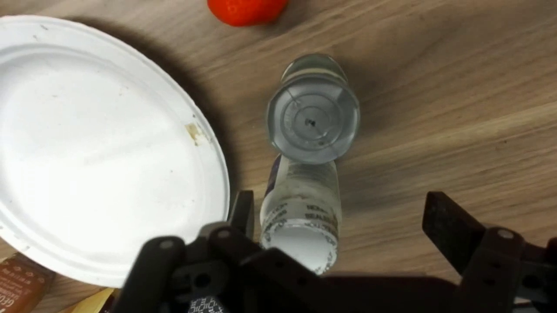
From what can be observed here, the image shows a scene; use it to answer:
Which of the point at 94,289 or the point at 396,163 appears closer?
the point at 396,163

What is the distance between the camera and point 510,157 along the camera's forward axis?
0.215 meters

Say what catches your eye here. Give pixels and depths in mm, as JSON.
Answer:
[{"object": "white bottle", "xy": [300, 195], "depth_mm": 165}]

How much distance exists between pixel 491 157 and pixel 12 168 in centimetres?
35.7

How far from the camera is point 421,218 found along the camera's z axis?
0.242 m

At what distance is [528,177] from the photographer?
21.9cm

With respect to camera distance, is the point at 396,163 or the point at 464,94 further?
the point at 396,163

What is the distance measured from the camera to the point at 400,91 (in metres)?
0.203

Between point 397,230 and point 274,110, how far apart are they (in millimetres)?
157

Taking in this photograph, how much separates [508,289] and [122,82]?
229mm

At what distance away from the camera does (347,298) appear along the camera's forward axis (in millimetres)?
79

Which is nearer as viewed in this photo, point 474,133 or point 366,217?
point 474,133

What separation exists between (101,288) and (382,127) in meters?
0.300

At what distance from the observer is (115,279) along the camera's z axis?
0.278 m

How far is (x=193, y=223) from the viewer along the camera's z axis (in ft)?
0.845

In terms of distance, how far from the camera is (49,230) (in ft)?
0.907

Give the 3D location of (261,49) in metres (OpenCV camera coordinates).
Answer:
(-0.012, -0.068, 0.201)

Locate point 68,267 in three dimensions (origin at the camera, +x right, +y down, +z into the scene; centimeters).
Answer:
(-18.4, 9.5, 27.7)
